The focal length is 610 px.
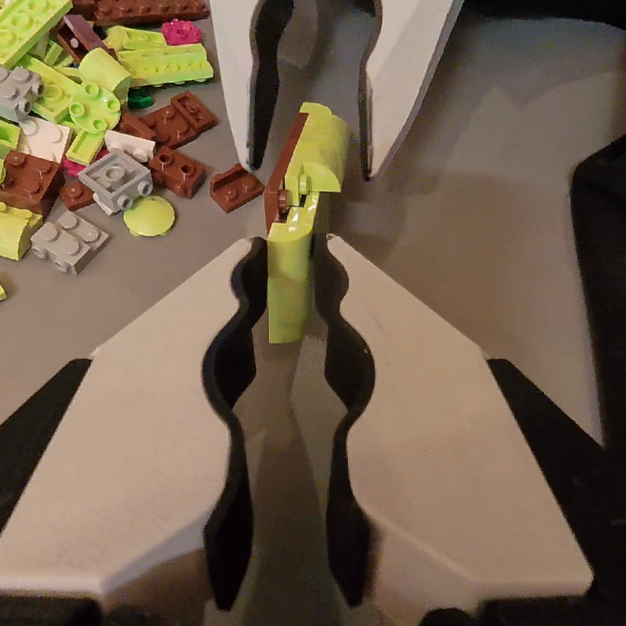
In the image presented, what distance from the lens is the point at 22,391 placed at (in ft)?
0.54

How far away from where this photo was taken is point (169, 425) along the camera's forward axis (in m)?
0.08

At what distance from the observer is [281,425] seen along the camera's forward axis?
175mm

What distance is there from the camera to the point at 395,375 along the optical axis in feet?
0.30

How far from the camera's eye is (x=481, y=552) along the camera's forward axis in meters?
0.07

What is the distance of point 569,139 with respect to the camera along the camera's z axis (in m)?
0.25

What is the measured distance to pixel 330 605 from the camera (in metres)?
0.16

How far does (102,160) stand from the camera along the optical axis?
0.624 feet

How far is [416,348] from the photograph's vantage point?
0.320 feet
